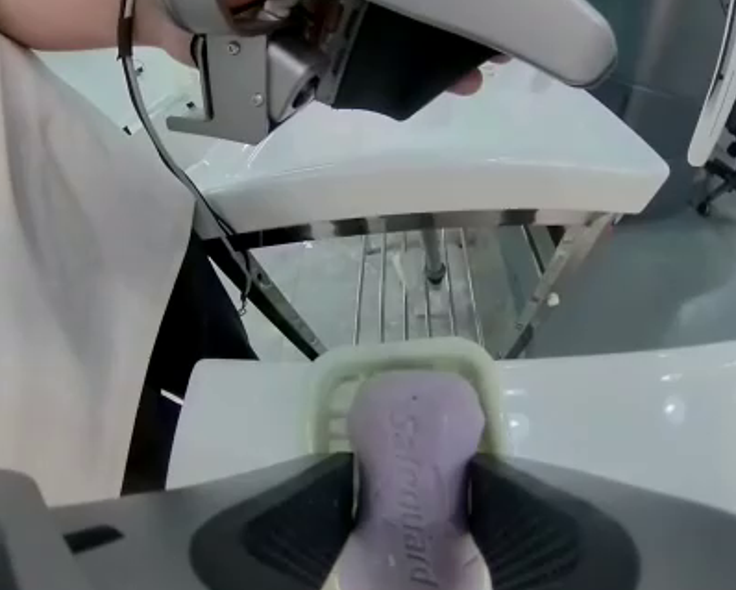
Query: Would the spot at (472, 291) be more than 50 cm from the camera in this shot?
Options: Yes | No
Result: Yes
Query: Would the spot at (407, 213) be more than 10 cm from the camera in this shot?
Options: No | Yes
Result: Yes
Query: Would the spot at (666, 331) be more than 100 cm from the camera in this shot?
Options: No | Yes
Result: No
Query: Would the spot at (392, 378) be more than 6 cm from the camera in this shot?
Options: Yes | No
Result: Yes
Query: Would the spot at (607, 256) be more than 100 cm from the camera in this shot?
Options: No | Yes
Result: No
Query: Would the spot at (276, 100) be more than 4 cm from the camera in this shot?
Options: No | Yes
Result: Yes
